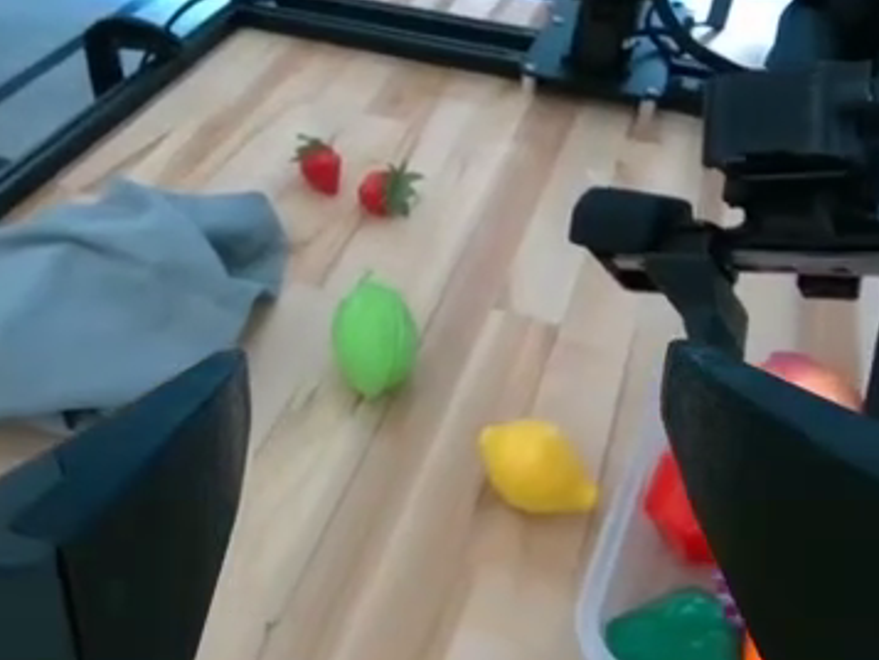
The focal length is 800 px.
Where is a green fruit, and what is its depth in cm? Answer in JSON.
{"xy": [375, 321], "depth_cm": 44.6}
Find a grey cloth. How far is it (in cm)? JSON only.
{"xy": [89, 296], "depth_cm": 44.6}
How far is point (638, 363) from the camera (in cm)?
48.1
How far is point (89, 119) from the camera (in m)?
0.66
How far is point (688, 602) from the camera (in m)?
0.32
